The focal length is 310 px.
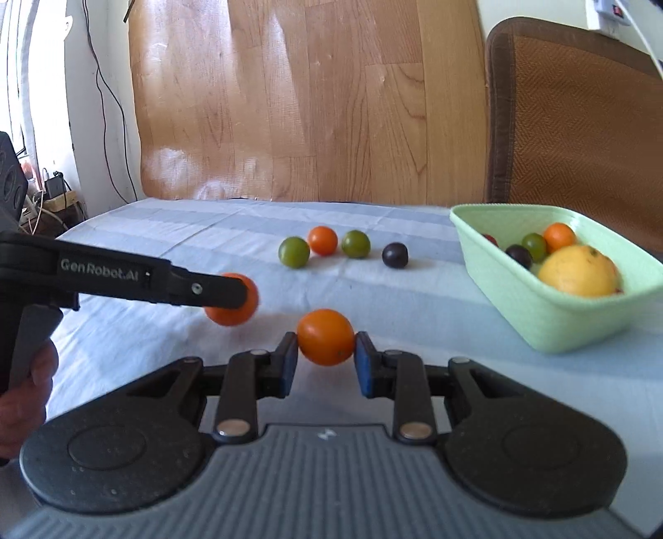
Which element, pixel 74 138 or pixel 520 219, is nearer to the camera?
pixel 520 219

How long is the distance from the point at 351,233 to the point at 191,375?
23.5 centimetres

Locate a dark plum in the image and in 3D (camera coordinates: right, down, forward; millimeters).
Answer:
[395, 254], at (63, -10, 267)

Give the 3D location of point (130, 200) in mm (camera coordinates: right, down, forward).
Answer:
(-533, -180, 724)

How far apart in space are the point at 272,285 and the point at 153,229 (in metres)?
0.293

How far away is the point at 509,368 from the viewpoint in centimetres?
15.5

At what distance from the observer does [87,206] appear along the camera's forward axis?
64.2cm

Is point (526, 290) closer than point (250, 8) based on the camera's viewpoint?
Yes

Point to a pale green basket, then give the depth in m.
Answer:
[551, 315], 0.137 m

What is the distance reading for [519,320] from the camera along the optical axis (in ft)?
0.564

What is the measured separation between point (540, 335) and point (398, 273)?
0.451ft

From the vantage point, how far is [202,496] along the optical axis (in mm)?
37

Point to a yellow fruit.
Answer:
(578, 272)

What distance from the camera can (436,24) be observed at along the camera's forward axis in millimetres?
315

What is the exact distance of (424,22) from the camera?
0.320 meters

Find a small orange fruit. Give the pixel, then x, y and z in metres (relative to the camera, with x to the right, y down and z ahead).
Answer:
[325,337], at (0.001, 0.031, 0.134)

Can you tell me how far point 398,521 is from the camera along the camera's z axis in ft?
0.111

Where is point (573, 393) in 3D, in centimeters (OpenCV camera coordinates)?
(14.7, 7.5, 12.6)

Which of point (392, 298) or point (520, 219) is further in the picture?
point (520, 219)

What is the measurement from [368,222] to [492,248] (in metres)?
0.228

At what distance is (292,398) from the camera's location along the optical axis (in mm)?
157
